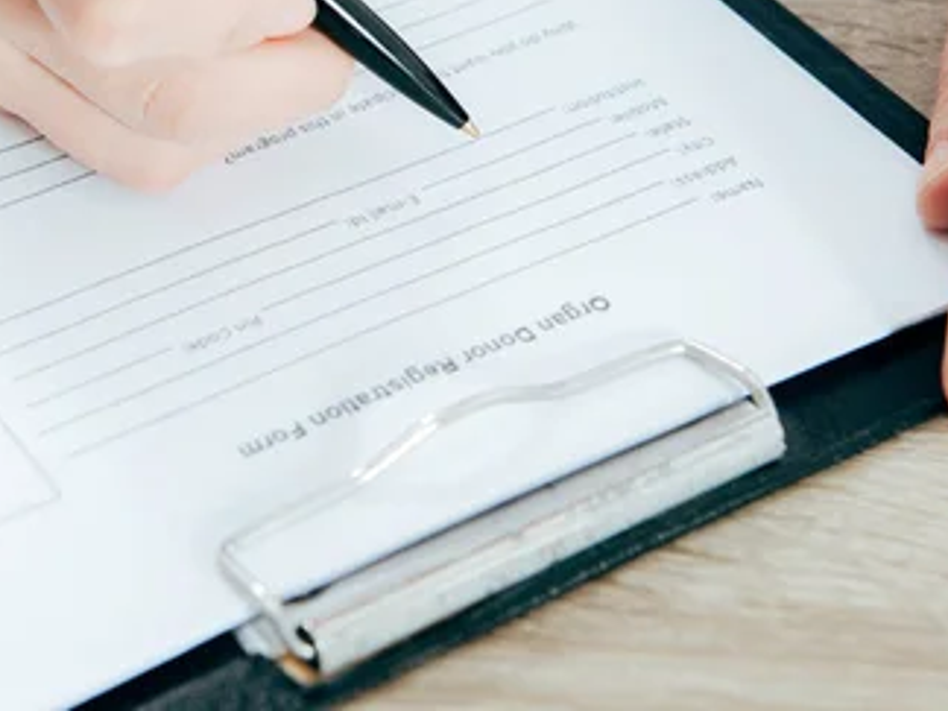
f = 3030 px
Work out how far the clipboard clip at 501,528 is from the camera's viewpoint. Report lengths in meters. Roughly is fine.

0.51 meters.

